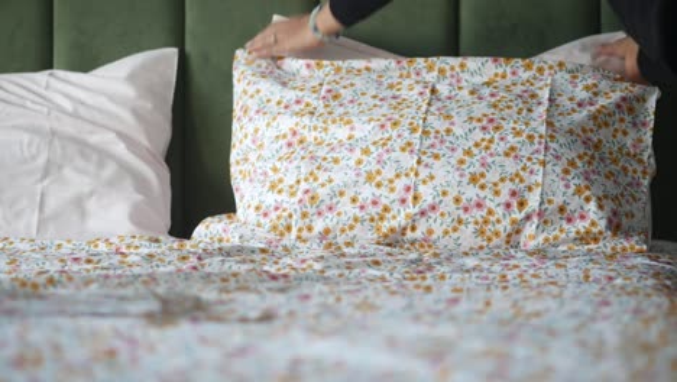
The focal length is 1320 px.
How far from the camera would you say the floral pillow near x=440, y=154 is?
Approx. 2.07 meters
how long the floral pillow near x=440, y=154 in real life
Approx. 0.66 meters
